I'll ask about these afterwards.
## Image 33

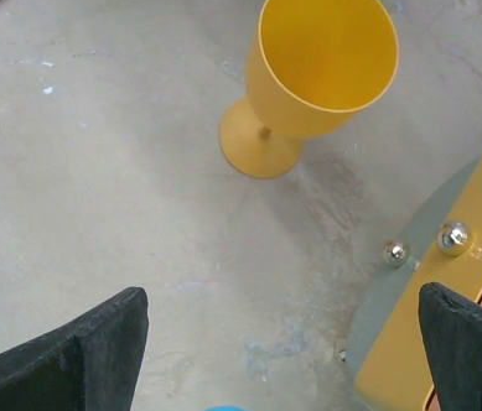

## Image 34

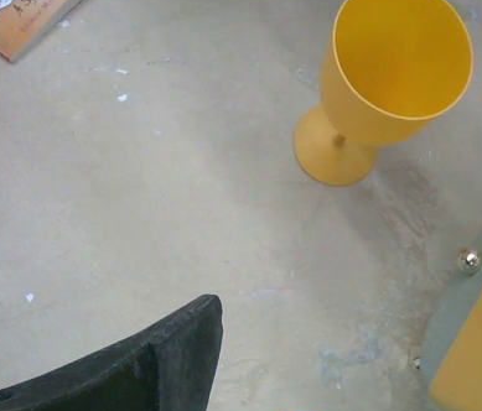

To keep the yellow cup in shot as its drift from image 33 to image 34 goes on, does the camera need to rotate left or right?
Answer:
Right.
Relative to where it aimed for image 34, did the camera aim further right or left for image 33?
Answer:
Right.
